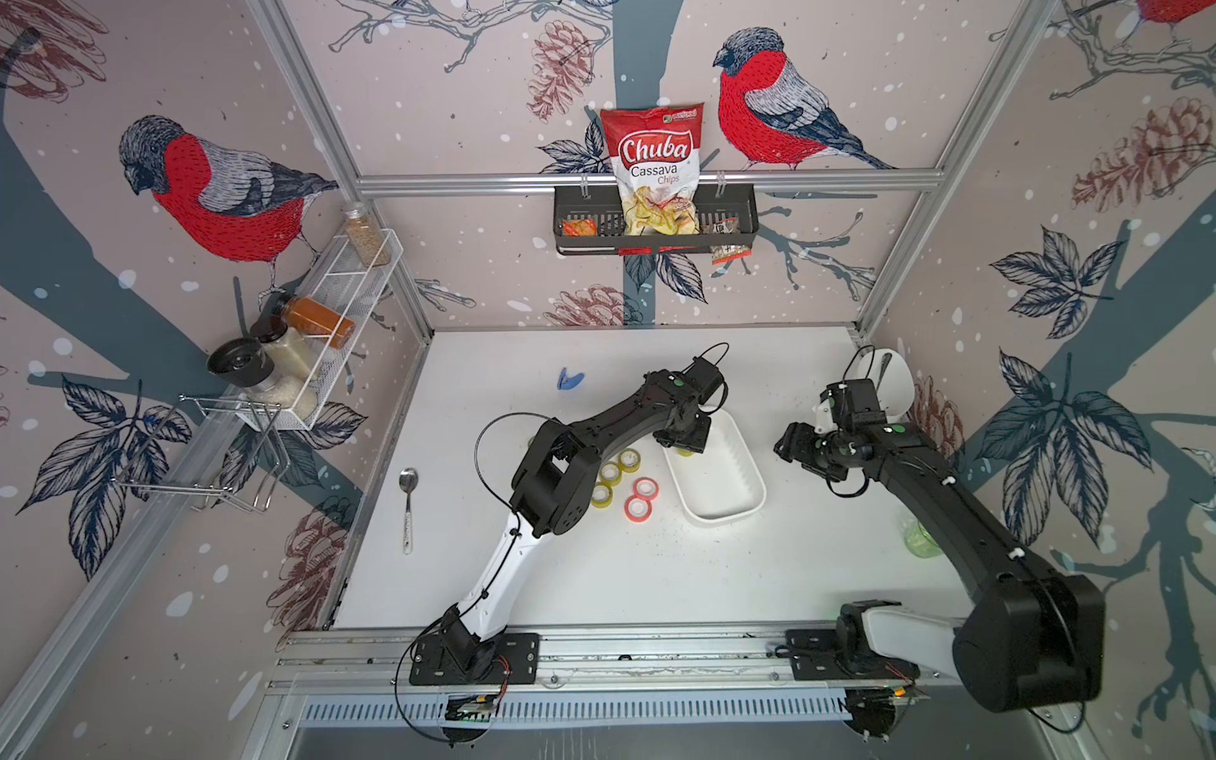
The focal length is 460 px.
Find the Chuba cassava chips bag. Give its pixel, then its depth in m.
(653, 152), 0.819 m
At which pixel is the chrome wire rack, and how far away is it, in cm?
(215, 449), 59.5 cm
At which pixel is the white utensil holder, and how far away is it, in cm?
(890, 372), 96.3 cm
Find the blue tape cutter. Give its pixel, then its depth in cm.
(565, 382), 109.5 cm
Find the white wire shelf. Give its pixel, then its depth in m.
(315, 357), 0.685 m
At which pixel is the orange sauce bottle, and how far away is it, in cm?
(322, 324), 72.6 cm
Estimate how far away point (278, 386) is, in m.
0.64
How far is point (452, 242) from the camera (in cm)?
108.7
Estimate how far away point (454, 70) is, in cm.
81.5
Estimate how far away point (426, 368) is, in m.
1.17
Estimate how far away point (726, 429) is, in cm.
97.5
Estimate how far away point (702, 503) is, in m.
0.90
